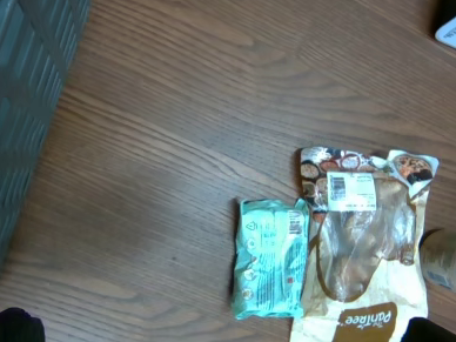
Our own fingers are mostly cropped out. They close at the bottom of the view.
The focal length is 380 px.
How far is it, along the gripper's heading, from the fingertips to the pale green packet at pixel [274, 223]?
Roughly 0.262m ahead of the tips.

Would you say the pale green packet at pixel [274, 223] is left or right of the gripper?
Right for the pale green packet at pixel [274, 223].

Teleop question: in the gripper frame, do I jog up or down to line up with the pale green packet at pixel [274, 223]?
The gripper should go down.

